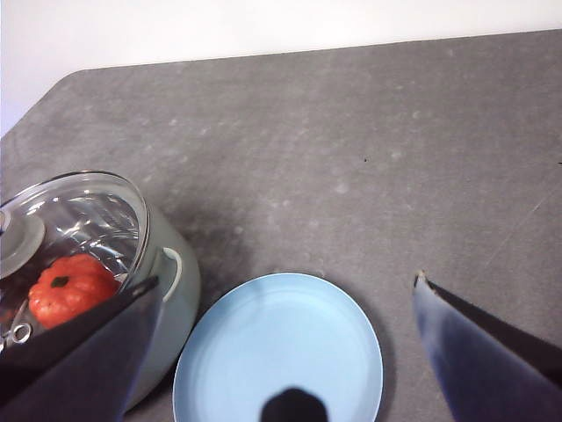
Would the plate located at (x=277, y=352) remain out ahead of the end effector after it moves 0.3 meters forward?
No.
How distant is the pumpkin from the gripper fingertips?
0.338 meters.
Side of the plate with respect to the end effector: left or right?
Left.
Should the hand be moved left or right to match up with the lid?
Left.
Along the gripper's forward direction, how far do the fingertips have left to the lid?
0.306 meters.
